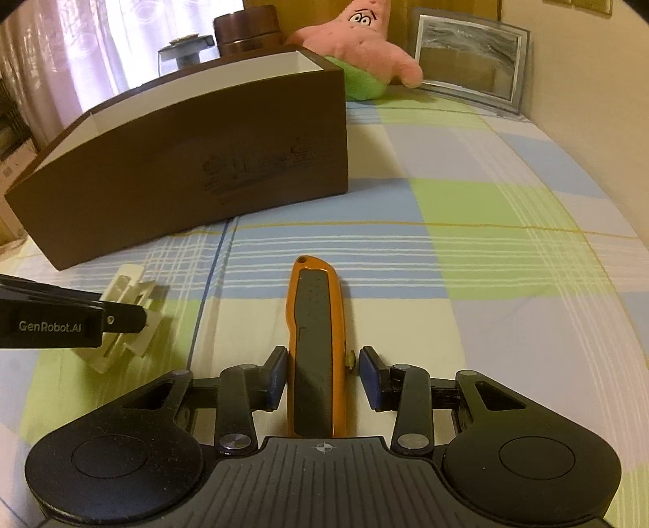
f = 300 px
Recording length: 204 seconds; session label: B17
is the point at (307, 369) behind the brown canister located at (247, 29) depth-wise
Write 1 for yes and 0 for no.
0
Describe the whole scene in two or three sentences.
A surface is covered with a checked cloth in pale blue, green and white, and a black gripper reaches in from the bottom edge with an orange and grey tool between its fingers. A cream plastic clip sits near another black gripper part on the left. Behind them are an open dark brown box, a pink starfish toy and a silver picture frame.
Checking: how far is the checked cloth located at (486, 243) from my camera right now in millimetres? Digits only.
222
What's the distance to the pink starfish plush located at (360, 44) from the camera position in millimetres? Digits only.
357
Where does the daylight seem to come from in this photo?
A curtained window at the top left
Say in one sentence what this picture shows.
A black gripper is positioned at an orange and grey handheld tool on a checked cloth, with a brown box and a pink starfish toy behind it.
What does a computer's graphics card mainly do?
It renders images for the display
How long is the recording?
204 seconds
